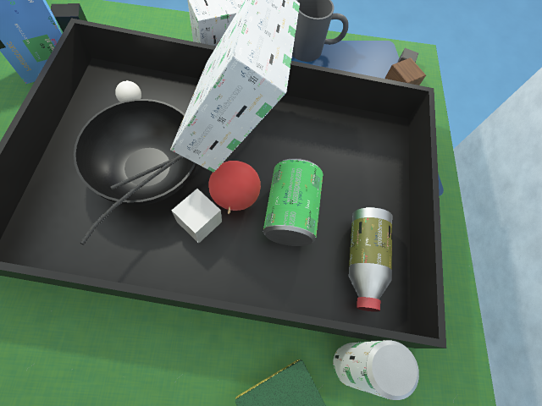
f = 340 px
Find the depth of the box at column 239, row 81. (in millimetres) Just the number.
340
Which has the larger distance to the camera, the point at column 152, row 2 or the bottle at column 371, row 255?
point at column 152, row 2
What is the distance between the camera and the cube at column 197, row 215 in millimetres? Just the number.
465
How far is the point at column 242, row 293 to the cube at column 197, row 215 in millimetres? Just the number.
125
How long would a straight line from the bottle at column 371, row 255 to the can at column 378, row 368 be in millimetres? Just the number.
156
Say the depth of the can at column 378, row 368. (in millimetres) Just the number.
332
